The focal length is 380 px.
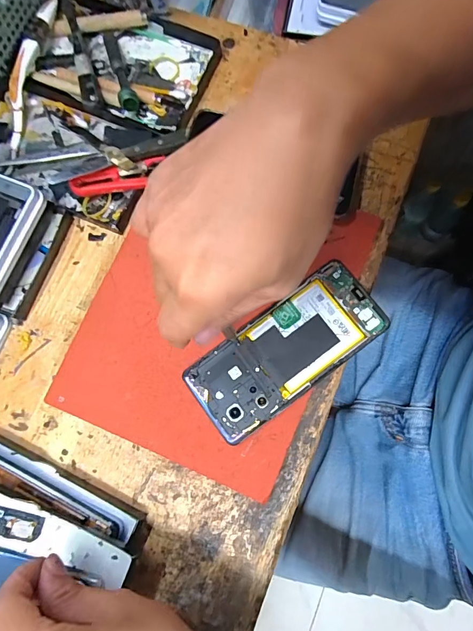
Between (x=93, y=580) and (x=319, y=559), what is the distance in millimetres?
259

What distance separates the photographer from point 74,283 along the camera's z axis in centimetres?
36.3

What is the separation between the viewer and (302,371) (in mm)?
296

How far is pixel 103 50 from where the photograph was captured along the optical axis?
413mm

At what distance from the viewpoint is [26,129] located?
15.84 inches

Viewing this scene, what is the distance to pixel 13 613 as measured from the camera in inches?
8.02

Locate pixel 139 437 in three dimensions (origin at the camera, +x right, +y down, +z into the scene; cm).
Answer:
(-7.6, 10.2, 31.5)

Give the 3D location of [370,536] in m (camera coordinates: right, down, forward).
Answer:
(0.154, 0.253, 0.396)

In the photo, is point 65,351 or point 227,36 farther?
point 227,36

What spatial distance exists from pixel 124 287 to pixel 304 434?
0.197 metres

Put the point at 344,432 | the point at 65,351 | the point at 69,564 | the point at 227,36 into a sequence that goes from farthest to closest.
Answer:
the point at 344,432 > the point at 227,36 > the point at 65,351 > the point at 69,564

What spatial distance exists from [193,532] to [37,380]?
183mm

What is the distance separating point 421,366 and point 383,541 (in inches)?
7.97

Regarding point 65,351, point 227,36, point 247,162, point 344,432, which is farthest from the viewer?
point 344,432

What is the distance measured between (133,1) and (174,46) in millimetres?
49

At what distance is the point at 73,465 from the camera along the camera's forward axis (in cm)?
32.1

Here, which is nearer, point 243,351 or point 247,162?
point 247,162

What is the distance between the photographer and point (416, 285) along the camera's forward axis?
0.463 metres

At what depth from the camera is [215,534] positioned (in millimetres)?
287

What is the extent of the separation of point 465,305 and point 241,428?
32.9cm

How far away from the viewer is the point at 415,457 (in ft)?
1.237

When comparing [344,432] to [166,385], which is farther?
[344,432]

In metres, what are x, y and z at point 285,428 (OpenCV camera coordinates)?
(0.041, 0.092, 0.296)
